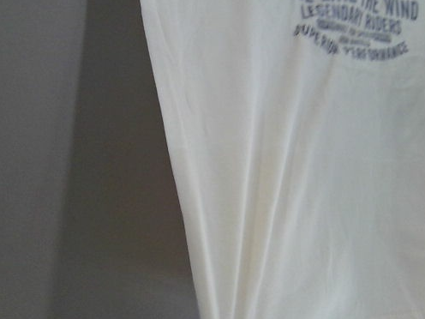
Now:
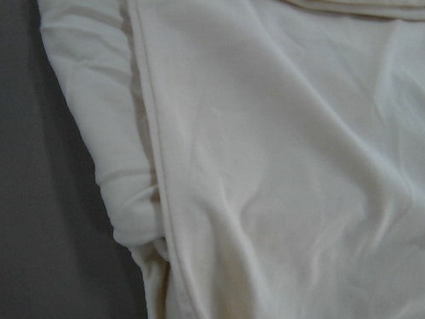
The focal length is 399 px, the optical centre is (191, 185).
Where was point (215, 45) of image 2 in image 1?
out of view
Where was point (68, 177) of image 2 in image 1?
out of view
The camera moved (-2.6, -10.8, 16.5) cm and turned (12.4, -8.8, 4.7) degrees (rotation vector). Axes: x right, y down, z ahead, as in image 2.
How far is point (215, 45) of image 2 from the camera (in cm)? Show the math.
Match in image 1: out of view, so can't triangulate
Estimated depth ≈ 18.7 cm
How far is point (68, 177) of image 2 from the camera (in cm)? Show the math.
Match in image 1: out of view, so can't triangulate
Estimated depth ≈ 17.2 cm
